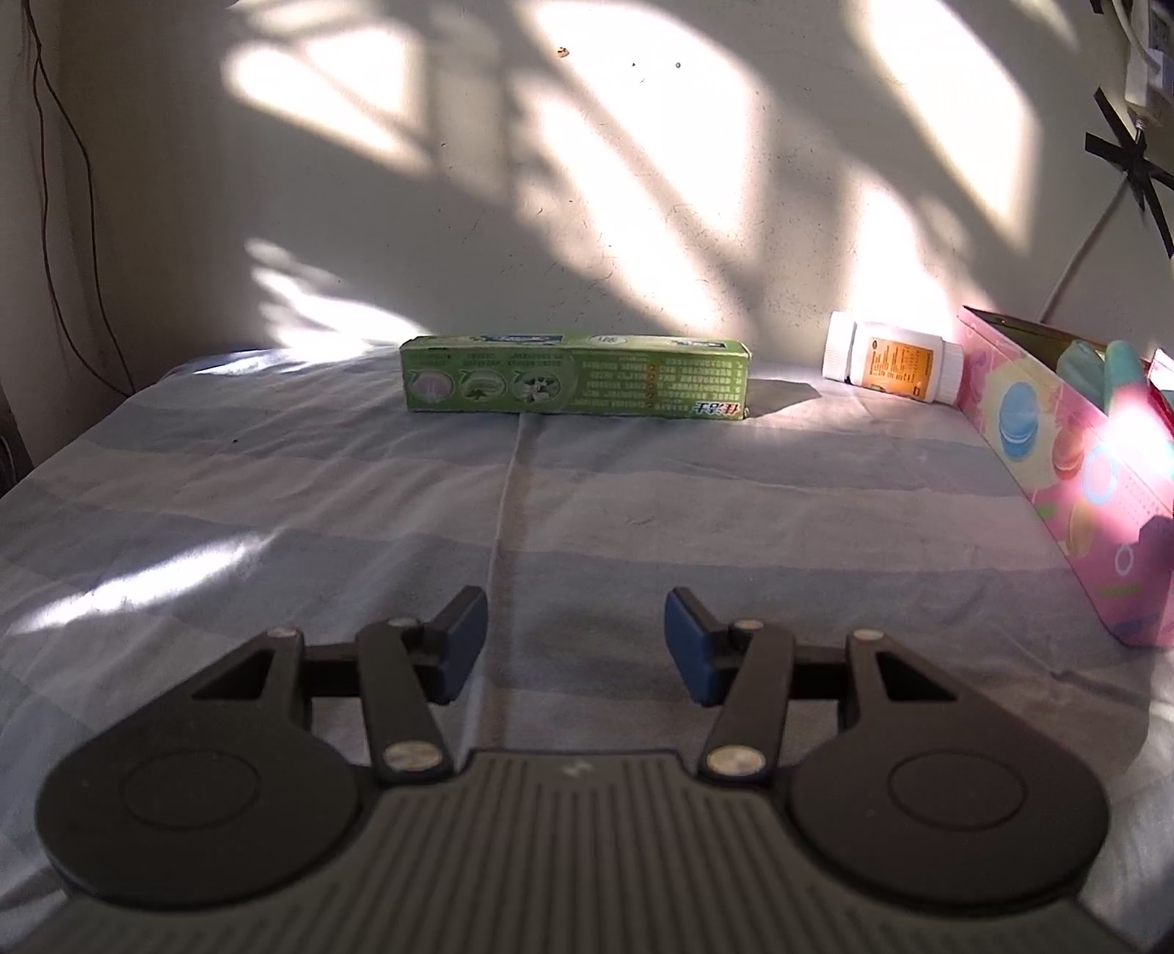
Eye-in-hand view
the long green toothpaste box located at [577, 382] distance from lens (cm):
30.1
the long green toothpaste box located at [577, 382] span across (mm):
43
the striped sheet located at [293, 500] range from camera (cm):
23.7
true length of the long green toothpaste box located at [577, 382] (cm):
19.8
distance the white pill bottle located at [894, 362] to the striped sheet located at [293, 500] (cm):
37.9
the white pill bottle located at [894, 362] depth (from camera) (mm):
327
